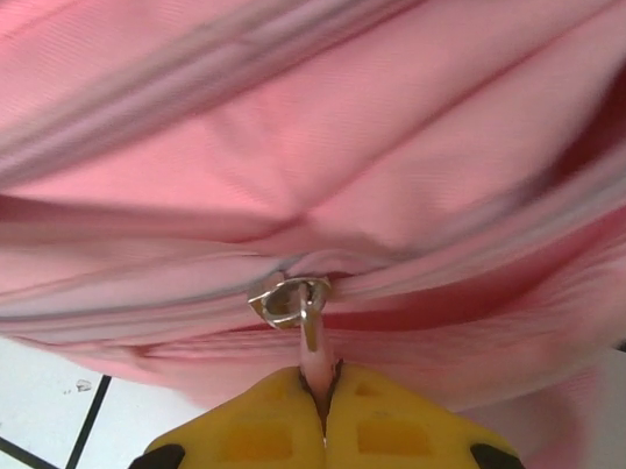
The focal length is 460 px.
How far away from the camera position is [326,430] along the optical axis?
0.223 feet

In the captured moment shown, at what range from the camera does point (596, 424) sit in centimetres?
12.8

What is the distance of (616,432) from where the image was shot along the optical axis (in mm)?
127

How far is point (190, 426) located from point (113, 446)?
0.116 m

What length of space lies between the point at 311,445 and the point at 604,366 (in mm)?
109

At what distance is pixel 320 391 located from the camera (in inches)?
3.17

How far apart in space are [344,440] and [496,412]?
0.088 meters

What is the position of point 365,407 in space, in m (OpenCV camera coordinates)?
(0.008, 0.028, 0.074)

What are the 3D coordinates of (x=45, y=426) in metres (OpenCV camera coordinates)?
(-0.099, 0.071, 0.170)

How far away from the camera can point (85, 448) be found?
0.538 ft

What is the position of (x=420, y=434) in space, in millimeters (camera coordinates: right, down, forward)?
(16, 30, 68)

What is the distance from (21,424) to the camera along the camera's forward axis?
0.173 m

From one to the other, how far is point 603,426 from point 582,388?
11 mm

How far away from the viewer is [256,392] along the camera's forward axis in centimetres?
8.0

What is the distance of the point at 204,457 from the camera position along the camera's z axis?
61 mm

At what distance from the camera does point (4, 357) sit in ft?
0.599
